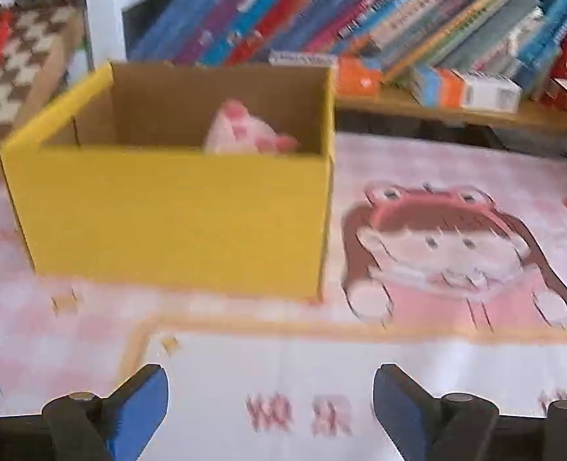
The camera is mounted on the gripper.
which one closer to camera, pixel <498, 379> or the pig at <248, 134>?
Pixel <498, 379>.

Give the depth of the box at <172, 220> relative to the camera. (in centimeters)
33.1 centimeters.

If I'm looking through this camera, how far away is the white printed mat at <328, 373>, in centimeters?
31.0 centimeters.

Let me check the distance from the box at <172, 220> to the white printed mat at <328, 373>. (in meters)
0.146 meters.

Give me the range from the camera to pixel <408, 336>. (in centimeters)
33.8 centimeters.

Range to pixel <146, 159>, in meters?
0.304 meters.

